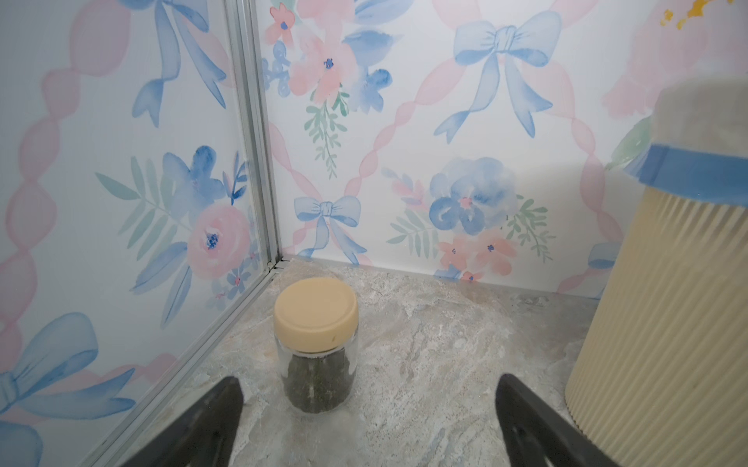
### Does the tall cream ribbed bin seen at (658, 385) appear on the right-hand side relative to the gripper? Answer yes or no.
Yes

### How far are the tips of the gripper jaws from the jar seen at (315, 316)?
About 0.153 m

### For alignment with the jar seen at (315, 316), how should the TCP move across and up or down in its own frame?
Left 0.048 m, then down 0.080 m

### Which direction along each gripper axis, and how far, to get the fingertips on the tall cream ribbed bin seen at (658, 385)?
Right 0.220 m, then down 0.094 m, then forward 0.067 m

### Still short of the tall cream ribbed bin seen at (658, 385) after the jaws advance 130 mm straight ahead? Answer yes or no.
No

